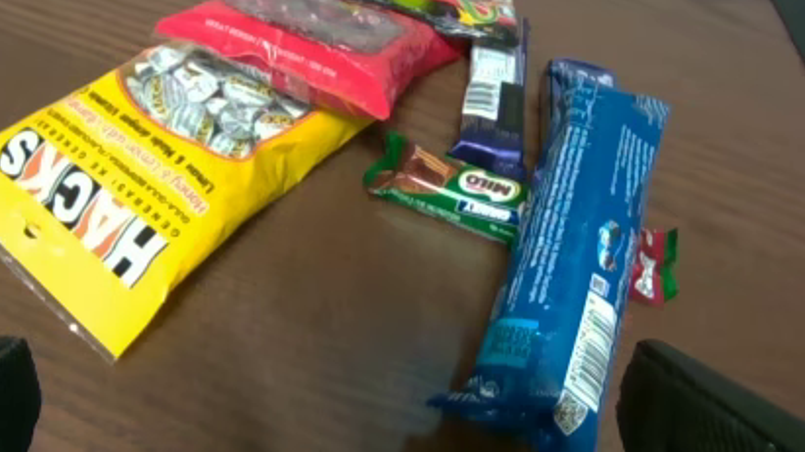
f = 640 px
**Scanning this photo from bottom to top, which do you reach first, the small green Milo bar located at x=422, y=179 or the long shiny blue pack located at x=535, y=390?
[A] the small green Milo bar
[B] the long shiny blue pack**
[B]

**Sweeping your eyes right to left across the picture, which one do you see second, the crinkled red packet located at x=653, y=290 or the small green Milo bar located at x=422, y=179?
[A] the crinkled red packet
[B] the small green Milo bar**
[B]

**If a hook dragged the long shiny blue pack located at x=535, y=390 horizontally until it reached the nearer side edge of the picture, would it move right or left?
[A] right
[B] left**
[A]

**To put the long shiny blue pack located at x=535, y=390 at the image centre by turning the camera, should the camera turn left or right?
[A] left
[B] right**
[B]

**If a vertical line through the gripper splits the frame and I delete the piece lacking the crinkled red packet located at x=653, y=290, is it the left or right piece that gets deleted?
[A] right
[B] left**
[B]

